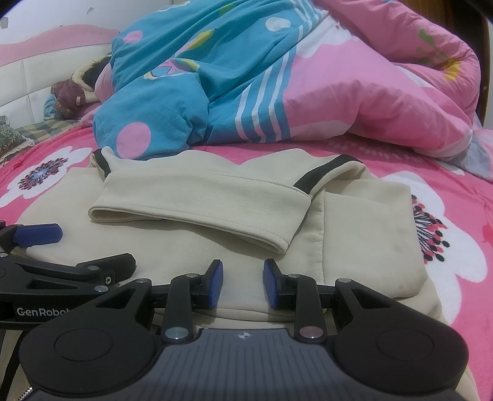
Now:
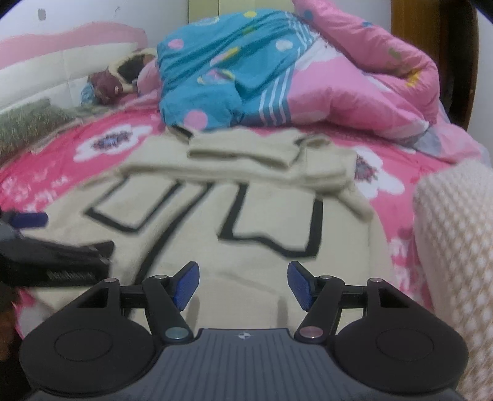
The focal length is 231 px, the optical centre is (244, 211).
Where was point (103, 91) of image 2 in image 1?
[63, 102]
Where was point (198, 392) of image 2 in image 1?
on the gripper
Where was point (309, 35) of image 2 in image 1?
[314, 11]
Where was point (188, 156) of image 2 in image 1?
[92, 220]
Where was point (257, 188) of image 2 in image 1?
hidden
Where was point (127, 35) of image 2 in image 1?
[100, 37]
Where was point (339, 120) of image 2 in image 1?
[368, 133]
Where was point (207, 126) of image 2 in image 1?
[148, 149]
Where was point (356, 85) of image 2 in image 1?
[390, 75]
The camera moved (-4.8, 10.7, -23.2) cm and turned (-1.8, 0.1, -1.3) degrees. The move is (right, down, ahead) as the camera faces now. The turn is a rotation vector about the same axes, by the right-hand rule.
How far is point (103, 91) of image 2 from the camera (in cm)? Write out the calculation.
In image 1: (63, 102)
Lens distortion: too large to triangulate
Depth by eye: about 89.6 cm
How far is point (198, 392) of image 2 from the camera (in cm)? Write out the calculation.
In image 1: it moves with the camera, so can't triangulate
Depth by eye: about 3.6 cm
